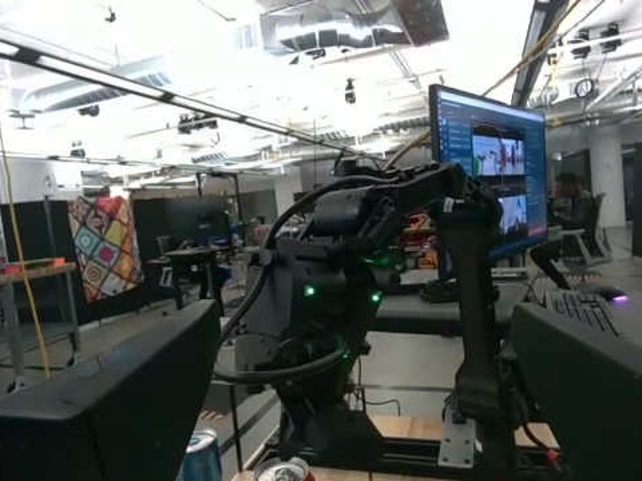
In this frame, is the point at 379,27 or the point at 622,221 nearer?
the point at 379,27

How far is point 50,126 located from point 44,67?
110.47 inches

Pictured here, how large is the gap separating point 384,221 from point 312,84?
517.7 cm

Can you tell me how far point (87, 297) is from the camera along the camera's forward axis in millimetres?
5310

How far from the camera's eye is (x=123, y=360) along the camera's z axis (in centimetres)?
7.4

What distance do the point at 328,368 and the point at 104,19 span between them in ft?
13.407

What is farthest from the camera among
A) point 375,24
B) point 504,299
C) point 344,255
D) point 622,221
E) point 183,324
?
point 622,221

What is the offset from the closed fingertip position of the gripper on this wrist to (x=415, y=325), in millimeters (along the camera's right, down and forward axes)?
(214, 184, 923)

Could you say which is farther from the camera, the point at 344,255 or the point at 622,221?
the point at 622,221

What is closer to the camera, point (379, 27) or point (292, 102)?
point (379, 27)

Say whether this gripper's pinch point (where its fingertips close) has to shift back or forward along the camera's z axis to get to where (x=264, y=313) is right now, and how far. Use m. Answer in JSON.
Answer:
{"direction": "forward", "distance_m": 0.230}

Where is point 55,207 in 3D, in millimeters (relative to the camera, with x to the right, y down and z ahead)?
(-3149, -387, 5149)

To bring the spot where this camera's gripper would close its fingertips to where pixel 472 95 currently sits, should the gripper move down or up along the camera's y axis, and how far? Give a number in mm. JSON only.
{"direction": "up", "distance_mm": 366}

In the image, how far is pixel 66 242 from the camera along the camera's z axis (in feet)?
16.958

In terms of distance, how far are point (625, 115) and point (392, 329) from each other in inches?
218.78

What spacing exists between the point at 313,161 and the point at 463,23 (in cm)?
235.0

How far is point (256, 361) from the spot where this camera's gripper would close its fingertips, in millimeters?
264

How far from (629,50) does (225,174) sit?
489.0cm

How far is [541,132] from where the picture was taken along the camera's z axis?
54.27 inches

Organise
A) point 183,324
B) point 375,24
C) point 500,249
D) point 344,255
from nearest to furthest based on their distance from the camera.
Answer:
1. point 183,324
2. point 344,255
3. point 500,249
4. point 375,24

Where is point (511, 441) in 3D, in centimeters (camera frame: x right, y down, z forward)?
(27.4, 28.9, 61.0)

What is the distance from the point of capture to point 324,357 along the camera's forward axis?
35.9 centimetres

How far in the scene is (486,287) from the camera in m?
0.579

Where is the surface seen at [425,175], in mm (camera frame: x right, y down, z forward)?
(115, -71, 475)

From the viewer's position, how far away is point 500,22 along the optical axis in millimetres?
3800

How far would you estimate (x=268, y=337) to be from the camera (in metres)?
0.345

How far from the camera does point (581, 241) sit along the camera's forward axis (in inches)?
173.51
